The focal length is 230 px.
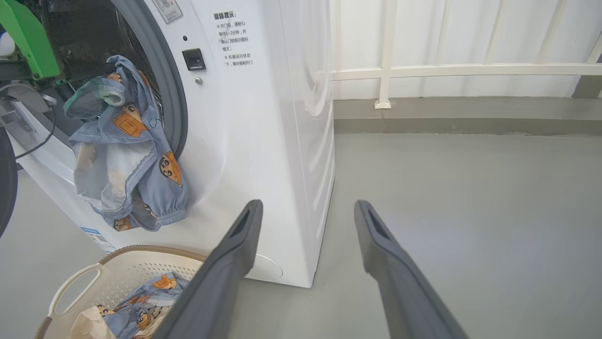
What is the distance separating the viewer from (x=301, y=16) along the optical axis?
0.300 m

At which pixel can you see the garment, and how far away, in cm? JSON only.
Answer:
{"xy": [127, 155], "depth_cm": 31.8}

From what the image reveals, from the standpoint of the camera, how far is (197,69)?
10.06 inches

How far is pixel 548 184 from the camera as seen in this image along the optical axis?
0.646m

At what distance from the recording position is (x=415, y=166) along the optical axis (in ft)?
2.627

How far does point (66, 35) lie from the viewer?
15.99 inches

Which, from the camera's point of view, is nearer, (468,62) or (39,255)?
(39,255)

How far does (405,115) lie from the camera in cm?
99.8

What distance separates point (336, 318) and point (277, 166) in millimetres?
337

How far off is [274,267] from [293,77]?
0.343m

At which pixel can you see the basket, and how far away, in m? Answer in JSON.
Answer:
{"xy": [140, 259], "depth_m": 0.480}

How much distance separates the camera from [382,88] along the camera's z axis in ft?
3.325

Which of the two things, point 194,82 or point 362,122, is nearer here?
point 194,82

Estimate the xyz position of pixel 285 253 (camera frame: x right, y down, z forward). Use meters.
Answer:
(-0.023, 0.145, 0.405)

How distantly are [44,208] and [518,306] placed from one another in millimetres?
1473

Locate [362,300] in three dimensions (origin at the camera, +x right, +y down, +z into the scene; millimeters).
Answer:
(127, 261, 460)

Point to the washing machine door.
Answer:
(5,188)

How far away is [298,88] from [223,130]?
0.355 ft

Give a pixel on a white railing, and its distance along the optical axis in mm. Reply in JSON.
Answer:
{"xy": [447, 70], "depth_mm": 900}

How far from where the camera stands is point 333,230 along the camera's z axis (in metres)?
0.614

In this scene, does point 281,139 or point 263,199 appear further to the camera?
point 263,199
